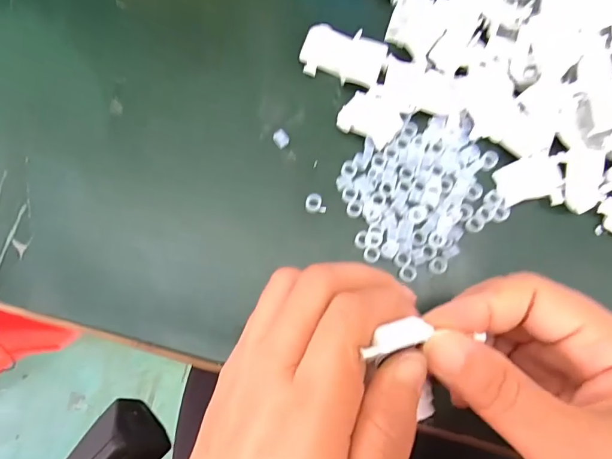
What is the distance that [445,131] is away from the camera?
0.242 m

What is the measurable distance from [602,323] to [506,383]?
4.1cm

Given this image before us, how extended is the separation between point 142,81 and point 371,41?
14.4 centimetres

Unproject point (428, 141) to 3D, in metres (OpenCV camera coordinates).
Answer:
(0.071, -0.051, 0.244)

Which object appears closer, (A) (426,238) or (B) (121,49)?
(A) (426,238)

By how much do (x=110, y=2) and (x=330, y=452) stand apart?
0.297 m

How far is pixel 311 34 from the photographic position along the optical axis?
0.841 feet

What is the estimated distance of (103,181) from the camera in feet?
0.826

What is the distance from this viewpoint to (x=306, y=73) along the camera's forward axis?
0.258 metres

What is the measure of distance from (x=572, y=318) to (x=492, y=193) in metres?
0.102

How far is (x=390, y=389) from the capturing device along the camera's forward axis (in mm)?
147

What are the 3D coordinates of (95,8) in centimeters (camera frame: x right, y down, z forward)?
(-13.9, -14.6, 27.7)

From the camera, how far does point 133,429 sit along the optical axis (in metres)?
0.190

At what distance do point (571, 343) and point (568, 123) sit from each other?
0.452 feet

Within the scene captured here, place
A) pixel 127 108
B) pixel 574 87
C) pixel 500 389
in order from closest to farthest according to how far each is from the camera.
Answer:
1. pixel 500 389
2. pixel 574 87
3. pixel 127 108

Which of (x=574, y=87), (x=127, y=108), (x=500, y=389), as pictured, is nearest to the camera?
(x=500, y=389)

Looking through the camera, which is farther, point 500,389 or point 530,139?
point 530,139

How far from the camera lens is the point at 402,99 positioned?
245 millimetres

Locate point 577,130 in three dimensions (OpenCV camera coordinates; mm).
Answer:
(150, -55, 233)

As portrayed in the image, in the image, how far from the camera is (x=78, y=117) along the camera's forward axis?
259mm

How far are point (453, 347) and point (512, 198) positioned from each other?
12.0cm

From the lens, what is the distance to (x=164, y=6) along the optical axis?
27.6cm

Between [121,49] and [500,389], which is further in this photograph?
[121,49]
